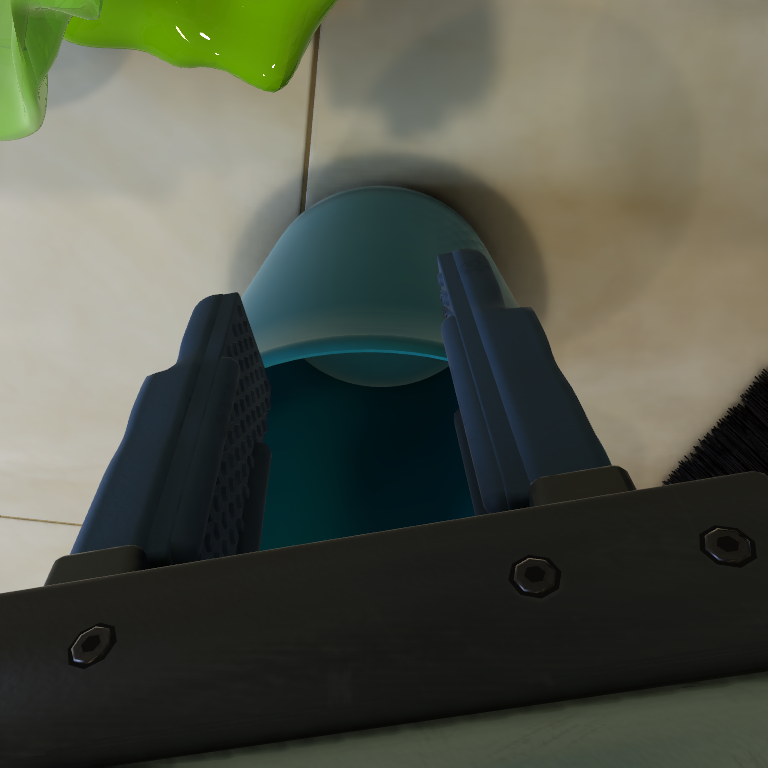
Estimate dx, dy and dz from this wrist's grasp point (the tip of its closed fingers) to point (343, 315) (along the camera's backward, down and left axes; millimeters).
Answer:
(-128, -16, 9)

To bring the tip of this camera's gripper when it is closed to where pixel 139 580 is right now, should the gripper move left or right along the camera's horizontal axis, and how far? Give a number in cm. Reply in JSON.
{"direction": "left", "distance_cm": 1.8}

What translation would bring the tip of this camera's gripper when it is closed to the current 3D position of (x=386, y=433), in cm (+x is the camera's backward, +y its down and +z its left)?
(-39.6, 5.6, -1.0)

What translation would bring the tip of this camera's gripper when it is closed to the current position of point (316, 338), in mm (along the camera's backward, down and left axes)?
(-107, -4, 19)

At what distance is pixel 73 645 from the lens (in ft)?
0.208

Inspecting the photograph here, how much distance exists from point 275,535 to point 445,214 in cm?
25.2

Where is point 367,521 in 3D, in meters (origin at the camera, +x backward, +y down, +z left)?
(-0.480, 0.102, 0.012)

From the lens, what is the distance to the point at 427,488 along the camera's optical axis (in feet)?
1.625

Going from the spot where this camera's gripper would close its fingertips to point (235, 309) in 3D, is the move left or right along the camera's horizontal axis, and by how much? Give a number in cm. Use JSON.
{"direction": "left", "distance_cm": 2.4}

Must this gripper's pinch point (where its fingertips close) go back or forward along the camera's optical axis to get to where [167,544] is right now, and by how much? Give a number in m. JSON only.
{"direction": "back", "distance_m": 0.066}

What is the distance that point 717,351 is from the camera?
1.882 feet

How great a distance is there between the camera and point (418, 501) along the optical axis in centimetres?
48.9

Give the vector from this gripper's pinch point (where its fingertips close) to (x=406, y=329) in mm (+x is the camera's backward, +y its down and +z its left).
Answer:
(-116, -9, -17)

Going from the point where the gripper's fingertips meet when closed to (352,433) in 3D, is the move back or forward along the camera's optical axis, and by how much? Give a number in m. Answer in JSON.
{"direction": "forward", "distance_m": 0.392}

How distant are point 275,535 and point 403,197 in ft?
0.824

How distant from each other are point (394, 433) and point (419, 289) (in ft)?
0.831

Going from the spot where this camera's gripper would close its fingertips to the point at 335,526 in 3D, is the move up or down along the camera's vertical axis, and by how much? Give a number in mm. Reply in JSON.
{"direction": "down", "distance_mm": 118}

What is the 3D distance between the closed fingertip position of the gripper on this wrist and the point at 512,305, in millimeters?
232

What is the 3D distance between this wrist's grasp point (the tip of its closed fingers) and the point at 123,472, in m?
0.068

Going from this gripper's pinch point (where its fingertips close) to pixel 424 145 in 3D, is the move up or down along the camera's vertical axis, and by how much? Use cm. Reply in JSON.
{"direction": "up", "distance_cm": 16.0}
